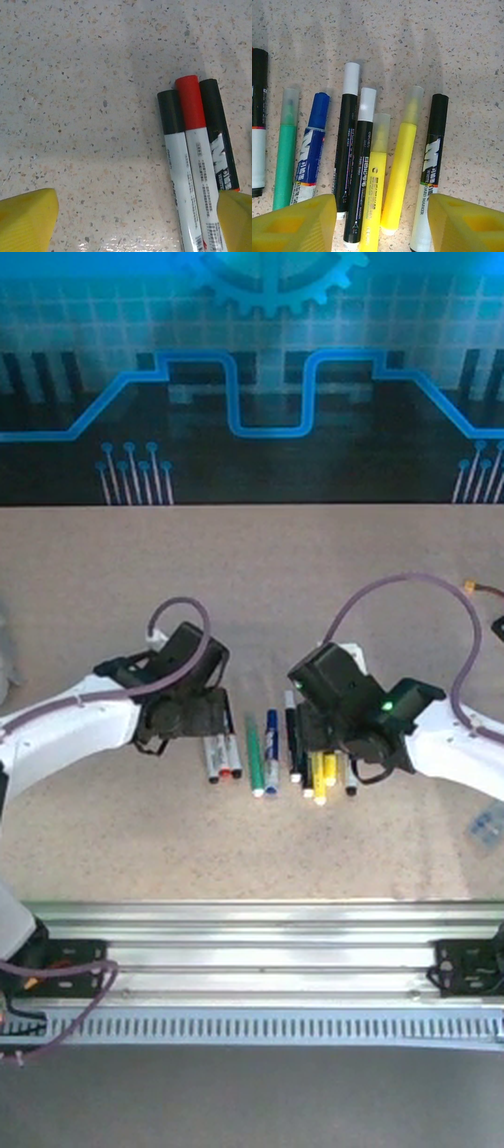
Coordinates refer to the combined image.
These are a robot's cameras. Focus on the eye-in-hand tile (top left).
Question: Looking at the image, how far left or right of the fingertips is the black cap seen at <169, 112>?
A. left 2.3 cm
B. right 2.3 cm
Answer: B

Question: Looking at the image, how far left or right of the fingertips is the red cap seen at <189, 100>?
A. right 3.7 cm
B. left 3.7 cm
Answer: A

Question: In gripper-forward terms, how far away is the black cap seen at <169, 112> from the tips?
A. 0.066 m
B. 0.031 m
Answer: A

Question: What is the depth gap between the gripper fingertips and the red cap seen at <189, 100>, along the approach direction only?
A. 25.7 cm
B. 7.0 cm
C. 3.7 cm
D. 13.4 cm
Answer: B

